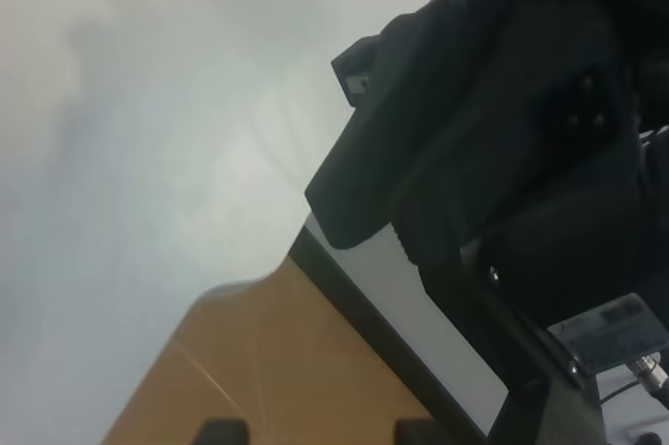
<question>To pick up the small label, how wide is it across in centimeters? Reply in plain English.</question>
<answer>Around 4.8 cm, I'd say.</answer>
